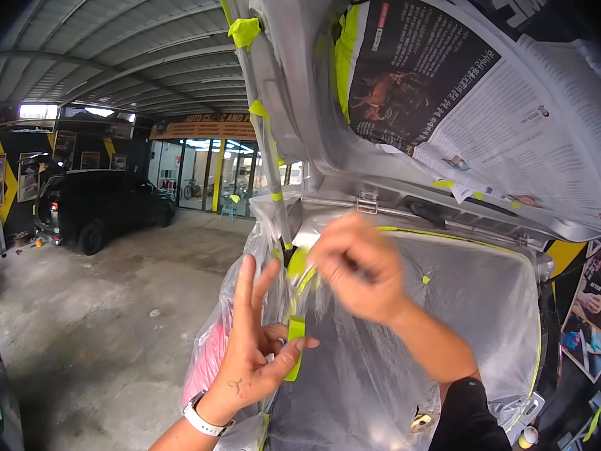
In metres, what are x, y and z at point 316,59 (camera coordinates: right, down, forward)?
(0.018, -0.179, 0.203)

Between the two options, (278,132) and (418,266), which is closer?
(278,132)

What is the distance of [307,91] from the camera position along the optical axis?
23.5cm

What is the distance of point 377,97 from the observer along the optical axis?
316 millimetres

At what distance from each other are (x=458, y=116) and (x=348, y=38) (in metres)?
0.189

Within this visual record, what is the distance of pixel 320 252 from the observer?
0.209m

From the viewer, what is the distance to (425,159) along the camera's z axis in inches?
16.33

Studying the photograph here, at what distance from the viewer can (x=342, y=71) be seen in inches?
10.64

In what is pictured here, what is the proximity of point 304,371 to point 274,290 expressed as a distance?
0.238 m

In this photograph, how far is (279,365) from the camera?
206 mm

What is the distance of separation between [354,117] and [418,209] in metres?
0.375

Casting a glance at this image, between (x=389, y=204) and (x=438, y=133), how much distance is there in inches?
13.57

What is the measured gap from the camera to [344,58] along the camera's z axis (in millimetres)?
248

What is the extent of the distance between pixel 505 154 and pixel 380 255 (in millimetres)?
274

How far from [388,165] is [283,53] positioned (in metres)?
0.334

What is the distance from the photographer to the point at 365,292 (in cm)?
19.9

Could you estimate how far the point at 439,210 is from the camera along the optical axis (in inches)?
24.44

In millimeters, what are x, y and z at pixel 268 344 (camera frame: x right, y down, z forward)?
(-37, 140, 249)

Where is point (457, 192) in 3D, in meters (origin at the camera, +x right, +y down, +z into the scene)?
(0.385, -0.086, 0.473)
